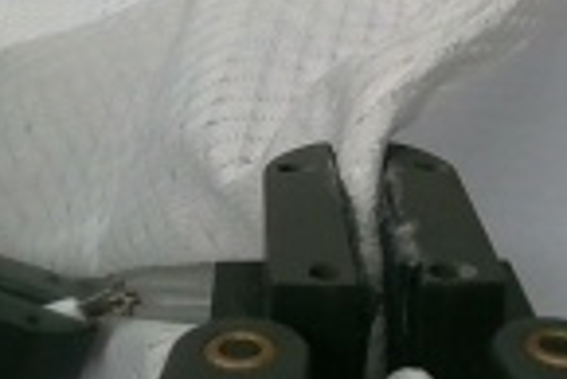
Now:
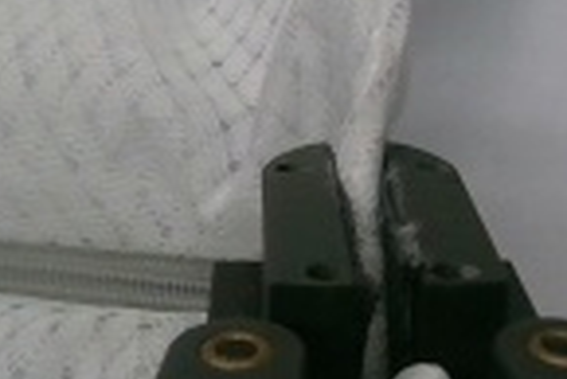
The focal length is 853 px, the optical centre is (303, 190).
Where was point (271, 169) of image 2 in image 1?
on the gripper
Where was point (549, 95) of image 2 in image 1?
out of view
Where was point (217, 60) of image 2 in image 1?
hidden
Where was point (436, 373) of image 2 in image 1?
on the gripper
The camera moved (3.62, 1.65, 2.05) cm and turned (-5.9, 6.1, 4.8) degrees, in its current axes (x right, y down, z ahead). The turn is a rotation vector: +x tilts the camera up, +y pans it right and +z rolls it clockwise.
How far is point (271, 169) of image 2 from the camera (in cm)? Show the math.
In image 1: it moves with the camera, so can't triangulate
Depth by eye ≈ 10.6 cm
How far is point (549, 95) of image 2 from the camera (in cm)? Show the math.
In image 1: out of view, so can't triangulate
Depth by eye ≈ 15.4 cm
